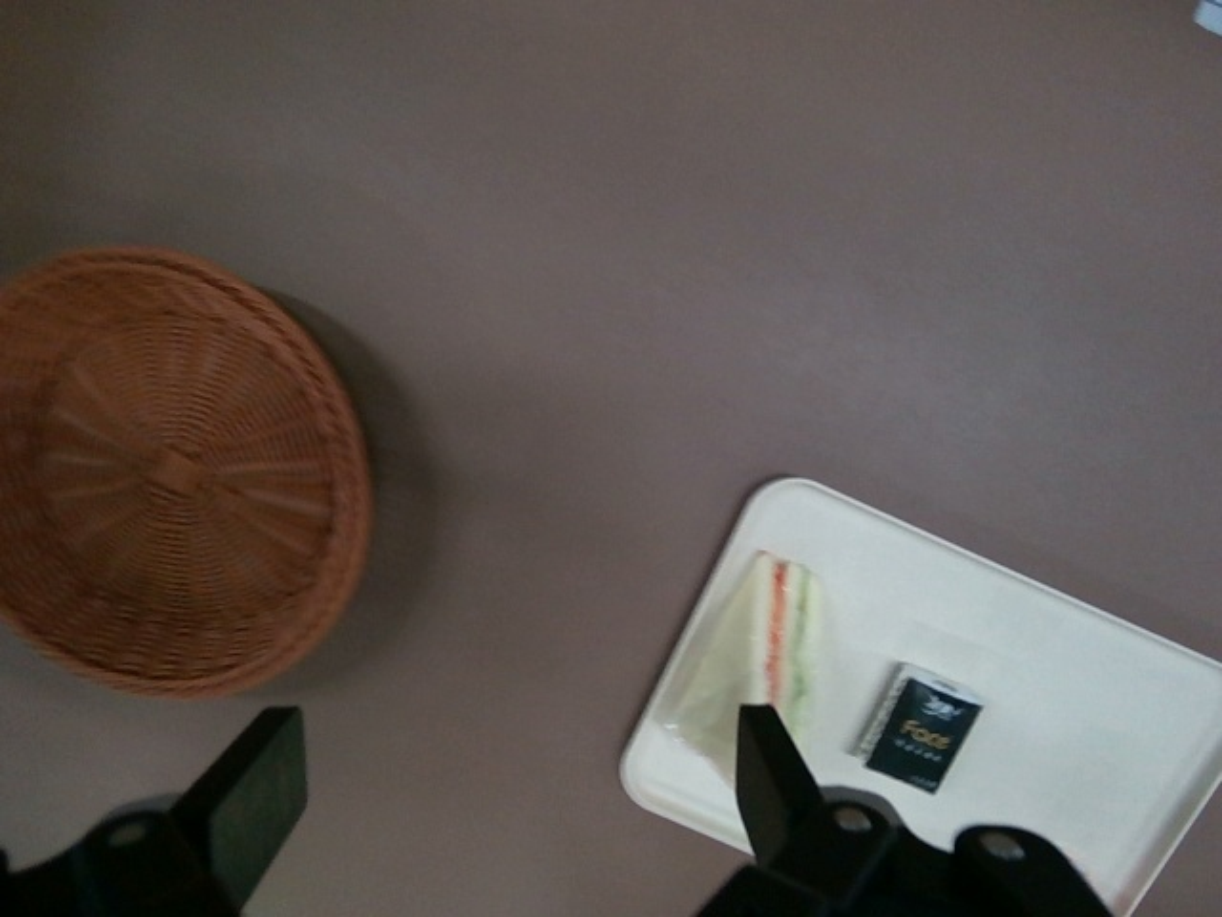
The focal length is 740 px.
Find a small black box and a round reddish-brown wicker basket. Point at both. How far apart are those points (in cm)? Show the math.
Small black box: pixel (923, 725), depth ≈ 47.9 cm
Round reddish-brown wicker basket: pixel (172, 470), depth ≈ 51.3 cm
Offset in the image plane ≈ 53.5 cm
Depth offset = 51.3 − 47.9 = 3.4 cm
Straight-line distance = √(offset in the image plane² + depth offset²) = √(53.5² + 3.4²) = 53.6 cm
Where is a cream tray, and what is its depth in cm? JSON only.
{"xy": [1089, 660], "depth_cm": 49.8}
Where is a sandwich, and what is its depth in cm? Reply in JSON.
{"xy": [764, 652], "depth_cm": 51.3}
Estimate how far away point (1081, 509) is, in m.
0.486
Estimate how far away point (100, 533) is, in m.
0.524
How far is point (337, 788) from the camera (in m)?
0.557
